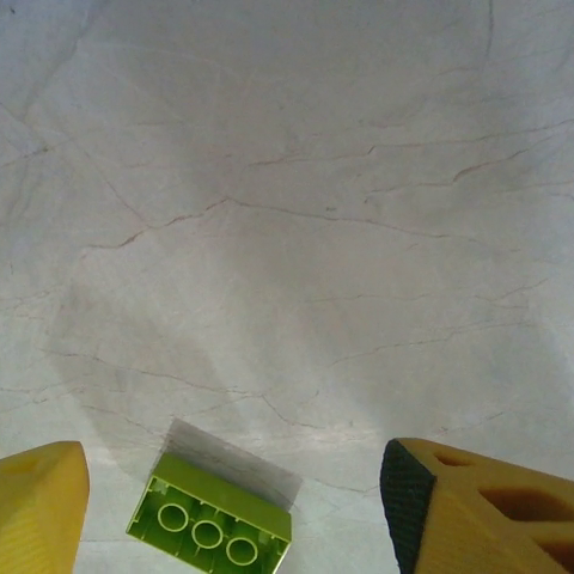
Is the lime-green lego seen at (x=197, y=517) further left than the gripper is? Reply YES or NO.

YES.

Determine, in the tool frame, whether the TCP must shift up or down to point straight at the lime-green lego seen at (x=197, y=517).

Down.

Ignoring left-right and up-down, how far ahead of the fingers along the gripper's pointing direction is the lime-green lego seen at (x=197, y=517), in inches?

2.7 inches.

